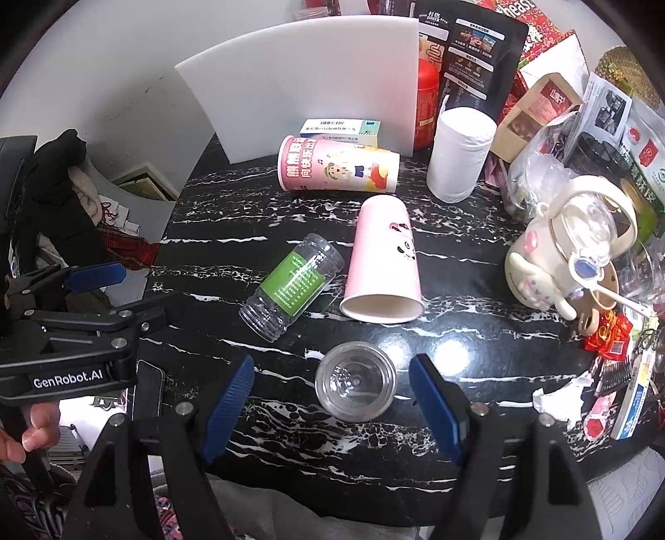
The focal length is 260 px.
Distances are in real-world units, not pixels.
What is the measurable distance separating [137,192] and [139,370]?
926mm

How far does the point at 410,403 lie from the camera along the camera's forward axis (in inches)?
10.37

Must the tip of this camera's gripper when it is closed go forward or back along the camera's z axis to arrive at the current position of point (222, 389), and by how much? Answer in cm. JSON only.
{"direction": "back", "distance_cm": 4.2}

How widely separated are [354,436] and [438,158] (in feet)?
1.20

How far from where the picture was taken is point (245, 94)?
0.983 feet

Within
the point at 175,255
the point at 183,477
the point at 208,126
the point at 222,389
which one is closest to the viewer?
the point at 183,477

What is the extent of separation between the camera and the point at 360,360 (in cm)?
17.7

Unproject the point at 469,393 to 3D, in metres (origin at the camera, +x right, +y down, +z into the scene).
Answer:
(0.165, 0.126, 0.253)

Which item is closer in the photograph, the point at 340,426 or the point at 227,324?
the point at 340,426

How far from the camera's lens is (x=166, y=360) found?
1.090ft

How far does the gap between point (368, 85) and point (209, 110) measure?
0.887ft

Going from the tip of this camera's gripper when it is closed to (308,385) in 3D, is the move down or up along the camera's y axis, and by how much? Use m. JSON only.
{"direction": "down", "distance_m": 0.082}

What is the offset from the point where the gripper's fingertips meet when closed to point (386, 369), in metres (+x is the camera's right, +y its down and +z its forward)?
(0.038, 0.022, 0.041)

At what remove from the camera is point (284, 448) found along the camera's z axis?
0.875ft

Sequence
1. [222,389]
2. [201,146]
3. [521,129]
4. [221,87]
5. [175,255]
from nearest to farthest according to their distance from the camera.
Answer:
1. [222,389]
2. [521,129]
3. [221,87]
4. [175,255]
5. [201,146]

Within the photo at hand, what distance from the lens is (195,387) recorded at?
311 mm

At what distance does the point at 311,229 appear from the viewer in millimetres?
361

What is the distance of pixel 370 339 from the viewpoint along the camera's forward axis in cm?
29.6

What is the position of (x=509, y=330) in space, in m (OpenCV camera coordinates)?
(0.229, 0.056, 0.266)

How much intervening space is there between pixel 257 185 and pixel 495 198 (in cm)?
40.3

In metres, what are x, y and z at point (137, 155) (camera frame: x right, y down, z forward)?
(-0.736, -0.501, 0.667)

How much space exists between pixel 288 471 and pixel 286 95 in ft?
1.71

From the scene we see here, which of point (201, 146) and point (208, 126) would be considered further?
point (201, 146)

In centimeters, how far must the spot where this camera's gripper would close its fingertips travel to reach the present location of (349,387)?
5.6

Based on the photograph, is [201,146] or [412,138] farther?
[201,146]

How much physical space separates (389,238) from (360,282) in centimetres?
5.8

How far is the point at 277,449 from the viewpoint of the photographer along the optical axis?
0.27 meters
